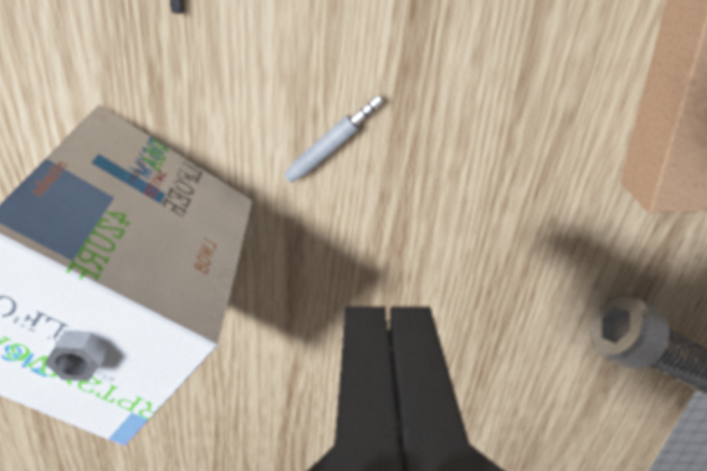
Is the gripper's aim off the plug near <330, 141> by no more than 1.3 in?
Answer: Yes
Say the depth of the nut near <73, 363>.
Answer: 6 in
Looking at the image, how far left or right of the fingertips is the box near <100, 271>?
Answer: 3 in to the left
Could you estimate how far the bolt near <648, 341> is from the fingertips of the gripper?
Answer: 7 in
Need depth of the box near <100, 271> from the camera.
Answer: 6 in
